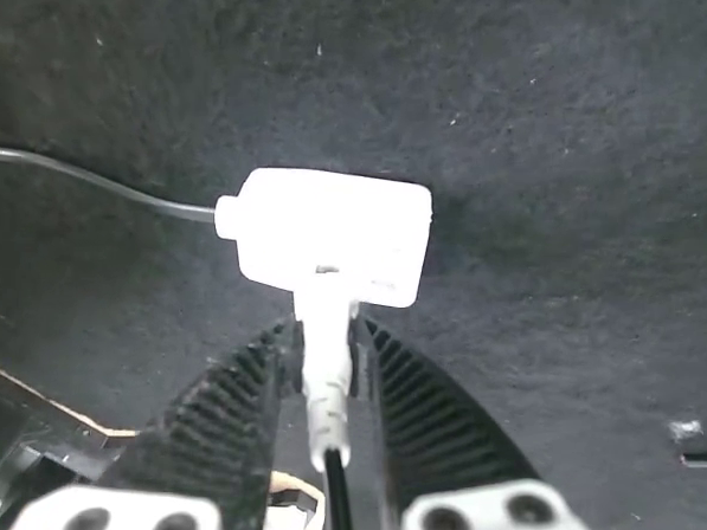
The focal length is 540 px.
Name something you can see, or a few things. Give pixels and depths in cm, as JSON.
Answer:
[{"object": "plug", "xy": [325, 382], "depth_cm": 12.2}]

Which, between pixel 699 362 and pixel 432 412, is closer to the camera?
pixel 432 412

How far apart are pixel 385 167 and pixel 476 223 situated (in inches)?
1.16

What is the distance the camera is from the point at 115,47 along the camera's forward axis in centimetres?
12.8

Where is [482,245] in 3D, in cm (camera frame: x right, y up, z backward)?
(3.6, 0.5, -14.9)

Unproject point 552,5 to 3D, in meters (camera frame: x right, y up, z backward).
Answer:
(0.040, 0.052, -0.108)

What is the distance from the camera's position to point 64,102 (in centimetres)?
14.0

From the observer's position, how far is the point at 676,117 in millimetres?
119

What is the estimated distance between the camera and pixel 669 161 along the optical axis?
0.126m

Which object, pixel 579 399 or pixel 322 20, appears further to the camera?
pixel 579 399

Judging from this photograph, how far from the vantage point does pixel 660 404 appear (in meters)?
0.181

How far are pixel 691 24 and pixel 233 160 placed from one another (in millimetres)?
107

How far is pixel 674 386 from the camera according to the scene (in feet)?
0.572

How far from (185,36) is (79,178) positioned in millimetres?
58

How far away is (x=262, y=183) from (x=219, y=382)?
0.055 meters

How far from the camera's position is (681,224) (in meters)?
0.136

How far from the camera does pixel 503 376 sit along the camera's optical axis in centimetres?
18.4

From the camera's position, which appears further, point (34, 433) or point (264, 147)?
point (34, 433)
